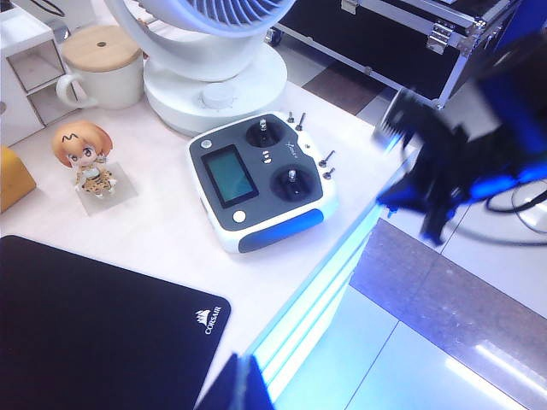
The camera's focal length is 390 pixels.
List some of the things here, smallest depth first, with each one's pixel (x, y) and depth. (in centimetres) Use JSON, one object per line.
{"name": "black mouse pad", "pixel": [77, 331], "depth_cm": 37.6}
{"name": "anime figurine", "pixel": [83, 145], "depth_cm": 41.0}
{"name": "yellow box", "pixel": [15, 181], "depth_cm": 44.4}
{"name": "white drawer organizer", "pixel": [32, 66], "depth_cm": 48.3}
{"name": "clear square display base", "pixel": [124, 190], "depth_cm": 48.4}
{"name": "round wooden lid", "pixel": [97, 49], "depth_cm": 52.4}
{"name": "white fan", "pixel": [220, 69], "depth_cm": 53.5}
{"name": "white mug", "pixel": [123, 87], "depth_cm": 54.4}
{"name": "black flight case", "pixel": [430, 48], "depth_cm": 155.9}

